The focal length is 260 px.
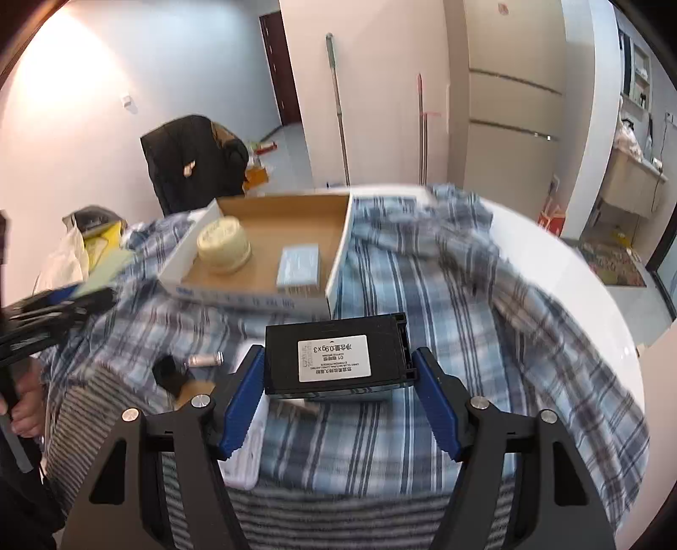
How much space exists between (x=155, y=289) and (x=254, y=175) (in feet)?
6.780

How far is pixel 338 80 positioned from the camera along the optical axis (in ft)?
3.936

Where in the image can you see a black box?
[337, 353]

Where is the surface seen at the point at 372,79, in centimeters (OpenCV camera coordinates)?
(20.7, -118.4, 116.5)

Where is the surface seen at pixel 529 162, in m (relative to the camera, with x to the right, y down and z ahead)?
(0.949, -0.591, 0.918)

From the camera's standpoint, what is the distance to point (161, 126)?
1061 mm

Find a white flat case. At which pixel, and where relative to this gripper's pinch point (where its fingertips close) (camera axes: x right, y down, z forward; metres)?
(248, 457), offset (-0.071, 0.101, 0.032)

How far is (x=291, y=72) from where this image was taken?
10.019ft

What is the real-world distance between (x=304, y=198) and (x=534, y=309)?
32.8 centimetres

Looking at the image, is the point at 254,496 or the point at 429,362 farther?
the point at 254,496

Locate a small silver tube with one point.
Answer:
[205,361]

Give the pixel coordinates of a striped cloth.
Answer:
(339, 512)

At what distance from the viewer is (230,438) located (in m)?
0.064

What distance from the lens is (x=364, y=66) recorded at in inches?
43.76

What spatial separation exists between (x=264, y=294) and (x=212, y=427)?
0.651 ft

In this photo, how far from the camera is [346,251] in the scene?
320 mm

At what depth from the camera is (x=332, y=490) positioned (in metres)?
0.155

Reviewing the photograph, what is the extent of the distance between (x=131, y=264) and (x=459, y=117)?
56.92 inches

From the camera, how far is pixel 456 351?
0.736 ft

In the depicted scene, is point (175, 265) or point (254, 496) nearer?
point (254, 496)

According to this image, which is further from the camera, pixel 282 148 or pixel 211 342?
pixel 282 148
